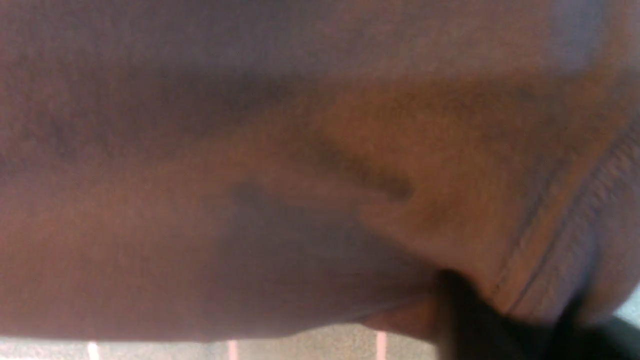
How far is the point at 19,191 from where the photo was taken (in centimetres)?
14.0

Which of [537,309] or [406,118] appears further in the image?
[406,118]

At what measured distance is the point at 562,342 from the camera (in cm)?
8.9

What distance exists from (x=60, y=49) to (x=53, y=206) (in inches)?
1.94

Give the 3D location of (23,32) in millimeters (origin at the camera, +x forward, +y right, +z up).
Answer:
(122, -82, 42)

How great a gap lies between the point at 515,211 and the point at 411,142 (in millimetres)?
34

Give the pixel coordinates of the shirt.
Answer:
[550,250]

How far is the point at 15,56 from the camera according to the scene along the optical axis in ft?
0.405

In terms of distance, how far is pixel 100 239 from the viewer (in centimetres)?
14.6

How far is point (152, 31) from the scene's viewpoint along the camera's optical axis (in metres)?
0.123

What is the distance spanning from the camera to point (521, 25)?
12.0cm

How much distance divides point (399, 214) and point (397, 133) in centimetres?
2.4

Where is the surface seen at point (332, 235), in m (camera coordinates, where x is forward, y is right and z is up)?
(0.141, 0.001, -0.015)

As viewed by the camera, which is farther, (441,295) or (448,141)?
(448,141)

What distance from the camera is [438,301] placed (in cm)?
9.9

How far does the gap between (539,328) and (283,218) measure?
0.076 metres

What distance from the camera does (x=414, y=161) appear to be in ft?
0.434

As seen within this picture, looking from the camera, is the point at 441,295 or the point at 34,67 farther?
the point at 34,67
